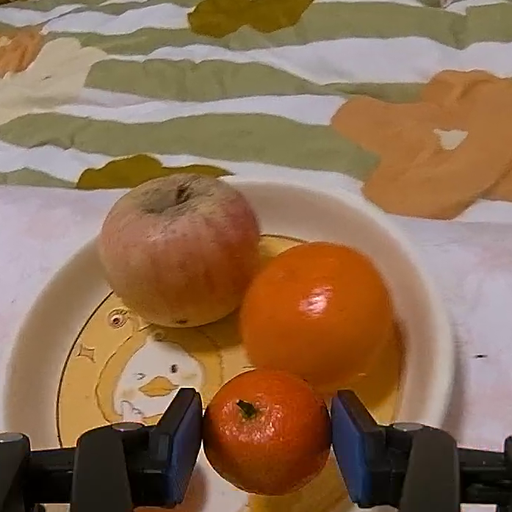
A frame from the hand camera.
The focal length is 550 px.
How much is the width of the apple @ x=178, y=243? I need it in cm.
Around 7.1 centimeters, I'd say.
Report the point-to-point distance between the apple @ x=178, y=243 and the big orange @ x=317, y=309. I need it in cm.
Roughly 6.3 centimeters.
